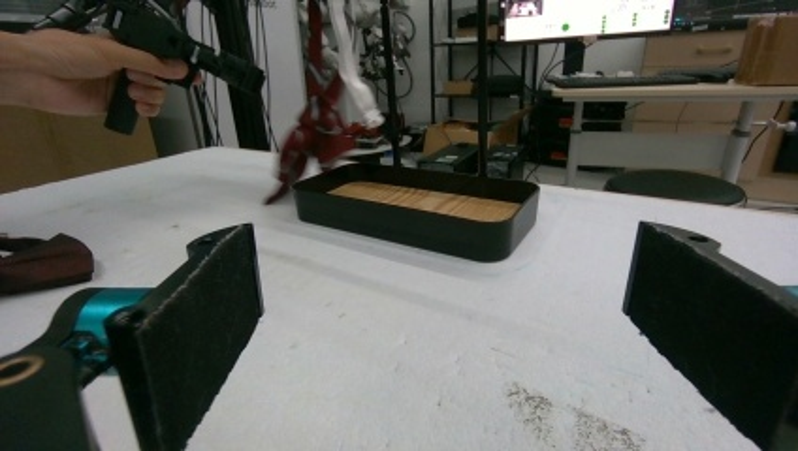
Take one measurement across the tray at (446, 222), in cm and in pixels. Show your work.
True size ≈ 19.5 cm
Edge pixels: (297, 195), (534, 225)
Size in the image = √((534 - 297)² + (225 - 195)²) = 239 px
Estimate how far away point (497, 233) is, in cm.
26.8
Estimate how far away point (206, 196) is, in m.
0.444
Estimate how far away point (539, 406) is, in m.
0.165
